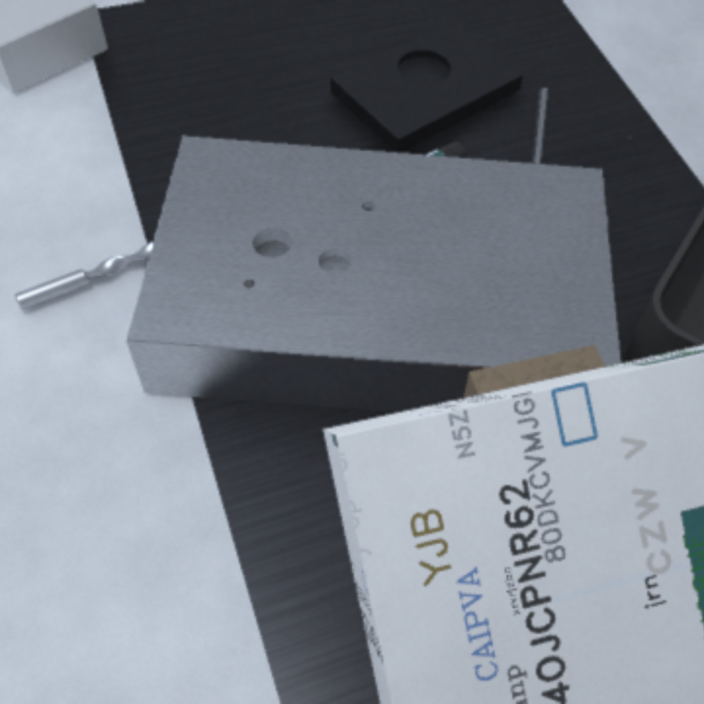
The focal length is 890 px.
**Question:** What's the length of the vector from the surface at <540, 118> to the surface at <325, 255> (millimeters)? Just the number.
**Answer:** 156

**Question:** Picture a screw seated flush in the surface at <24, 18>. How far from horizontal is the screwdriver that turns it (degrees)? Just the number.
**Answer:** 90

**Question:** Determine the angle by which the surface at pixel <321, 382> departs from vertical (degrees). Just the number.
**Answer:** 0

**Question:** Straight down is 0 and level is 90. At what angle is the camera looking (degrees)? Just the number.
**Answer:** 34

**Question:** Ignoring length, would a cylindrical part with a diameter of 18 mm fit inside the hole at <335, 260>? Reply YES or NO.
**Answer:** NO

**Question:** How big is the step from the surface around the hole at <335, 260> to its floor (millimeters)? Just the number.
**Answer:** 4

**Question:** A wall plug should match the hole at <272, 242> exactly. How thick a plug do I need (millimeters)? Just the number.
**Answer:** 15

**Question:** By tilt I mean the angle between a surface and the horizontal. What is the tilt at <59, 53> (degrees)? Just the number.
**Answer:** 90

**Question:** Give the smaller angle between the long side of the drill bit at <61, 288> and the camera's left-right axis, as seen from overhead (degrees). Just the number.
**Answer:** 29

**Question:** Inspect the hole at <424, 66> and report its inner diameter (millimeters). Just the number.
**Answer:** 27

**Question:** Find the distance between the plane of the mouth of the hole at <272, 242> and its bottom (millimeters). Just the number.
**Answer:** 8

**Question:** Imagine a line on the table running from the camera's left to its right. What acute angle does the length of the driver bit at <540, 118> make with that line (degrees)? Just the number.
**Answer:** 79

